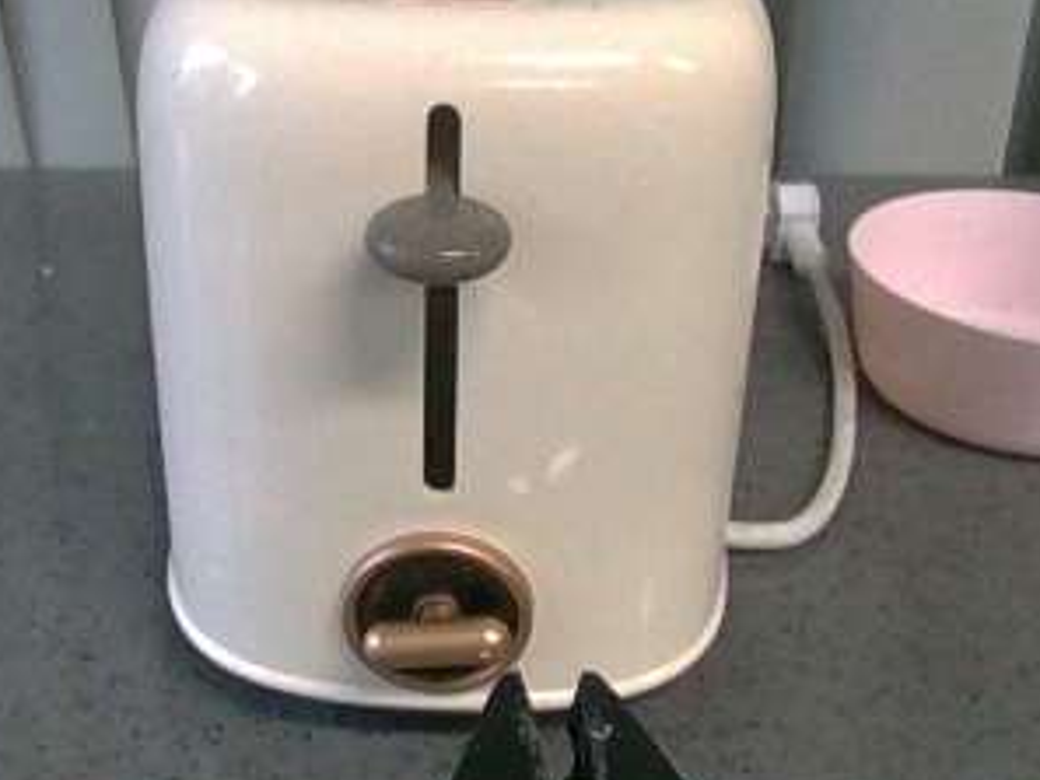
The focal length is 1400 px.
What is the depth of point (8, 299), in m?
0.51
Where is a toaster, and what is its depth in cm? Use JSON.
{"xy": [453, 190], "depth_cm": 24.2}
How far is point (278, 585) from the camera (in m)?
0.29
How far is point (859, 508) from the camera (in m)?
0.39
